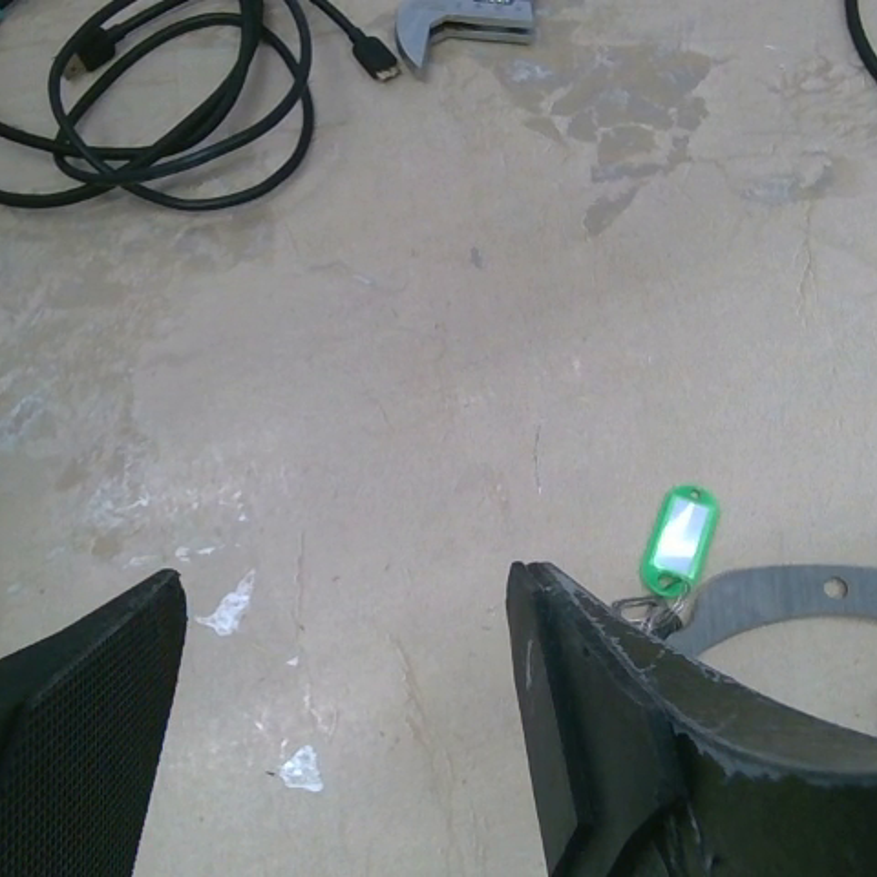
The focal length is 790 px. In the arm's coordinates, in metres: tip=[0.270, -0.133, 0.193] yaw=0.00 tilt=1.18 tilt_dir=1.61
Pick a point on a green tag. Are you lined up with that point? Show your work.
Green tag: pixel (691, 512)
Spot straight below the gripper: (418, 651)
Offset right in the picture ≈ 0.113 m
Offset up in the picture ≈ 0.054 m
Picture right, in the arm's axes = (cos(yaw), sin(yaw)) = (cos(0.00), sin(0.00)) = (1.000, 0.000)
Picture up, in the arm's axes = (-sin(yaw), cos(yaw)) = (0.000, 1.000)
Move = offset right * picture right + offset up * picture up = 0.113 * (1.000, 0.000) + 0.054 * (0.000, 1.000) = (0.113, 0.054) m
Goal = tip + move = (0.270, -0.133) + (0.113, 0.054) = (0.383, -0.079) m
Length of the move = sqrt(0.113^2 + 0.054^2) = 0.125 m
Lined up (within 0.02 m)? 0.125 >= 0.02, so no
